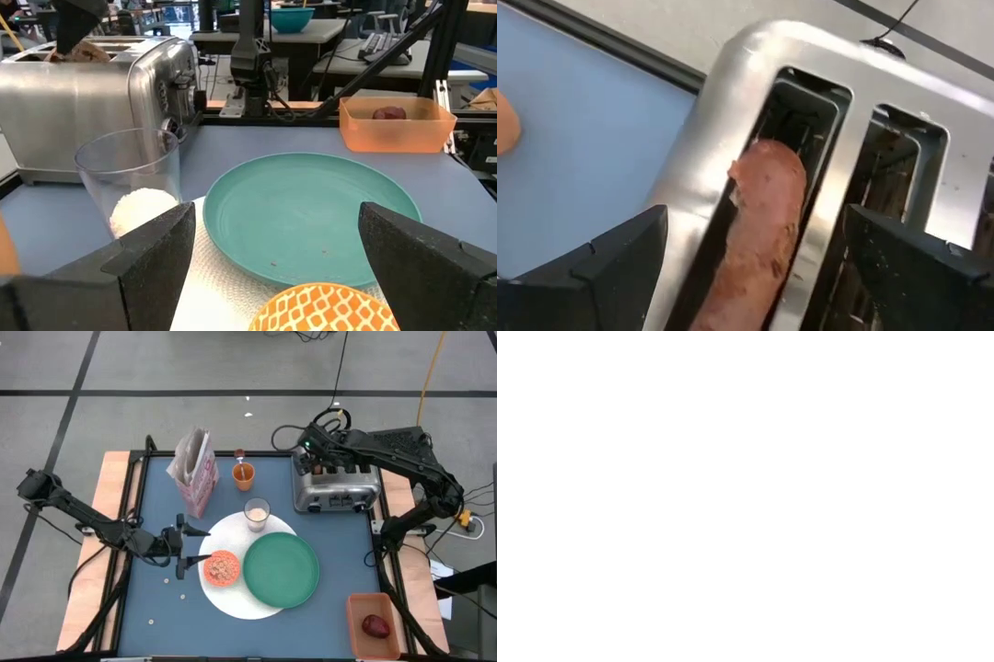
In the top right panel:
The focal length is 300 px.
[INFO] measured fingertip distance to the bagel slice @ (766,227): 0.8 cm
